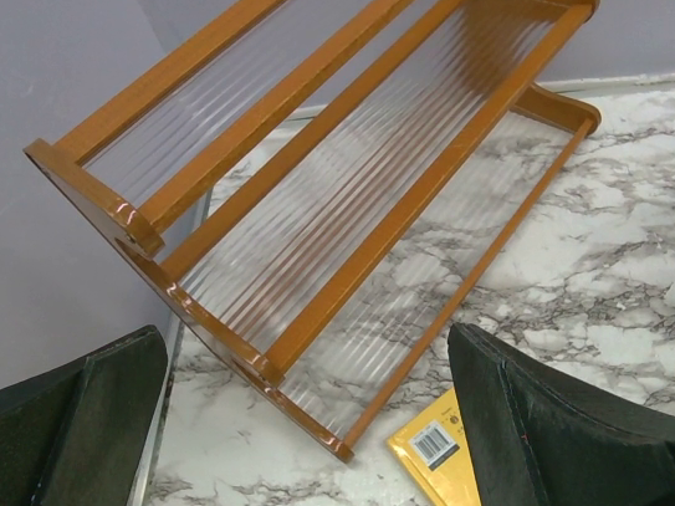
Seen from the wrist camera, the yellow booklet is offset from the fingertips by 9.5cm right.
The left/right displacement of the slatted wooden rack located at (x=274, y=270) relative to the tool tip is 5.5cm left.
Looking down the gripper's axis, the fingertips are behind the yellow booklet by 7.5cm.
